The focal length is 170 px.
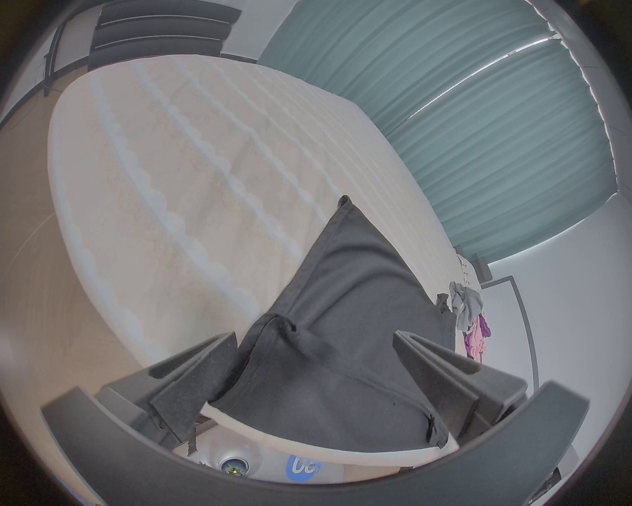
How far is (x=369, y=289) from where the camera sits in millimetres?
232

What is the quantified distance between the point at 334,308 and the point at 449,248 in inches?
48.67

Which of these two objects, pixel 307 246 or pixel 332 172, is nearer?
pixel 307 246

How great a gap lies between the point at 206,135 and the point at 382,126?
1.621 m

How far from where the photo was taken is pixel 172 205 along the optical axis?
0.380 feet

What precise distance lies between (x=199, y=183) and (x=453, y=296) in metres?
0.884

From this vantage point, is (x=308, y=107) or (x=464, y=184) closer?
(x=308, y=107)

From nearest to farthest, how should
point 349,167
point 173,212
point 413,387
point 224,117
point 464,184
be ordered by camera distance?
point 173,212, point 224,117, point 413,387, point 349,167, point 464,184

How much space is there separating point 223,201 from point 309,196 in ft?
0.392

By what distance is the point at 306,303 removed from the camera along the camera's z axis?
162 mm

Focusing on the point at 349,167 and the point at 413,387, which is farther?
the point at 349,167

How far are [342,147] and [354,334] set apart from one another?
41.2 cm

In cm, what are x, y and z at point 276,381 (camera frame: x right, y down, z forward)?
(-3.2, 10.4, 11.6)

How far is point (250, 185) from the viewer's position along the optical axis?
17.5 centimetres

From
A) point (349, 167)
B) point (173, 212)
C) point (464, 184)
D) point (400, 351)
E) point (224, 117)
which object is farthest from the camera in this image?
point (464, 184)

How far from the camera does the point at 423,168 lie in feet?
4.164

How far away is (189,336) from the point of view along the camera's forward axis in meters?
0.097

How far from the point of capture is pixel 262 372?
11.4cm

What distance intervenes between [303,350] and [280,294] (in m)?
0.056

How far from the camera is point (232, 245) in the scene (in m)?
0.141

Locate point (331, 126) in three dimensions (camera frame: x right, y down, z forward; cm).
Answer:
(4.6, -35.5, 40.8)

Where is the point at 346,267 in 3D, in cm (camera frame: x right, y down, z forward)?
(4.0, 1.8, 21.6)

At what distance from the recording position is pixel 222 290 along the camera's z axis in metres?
0.124
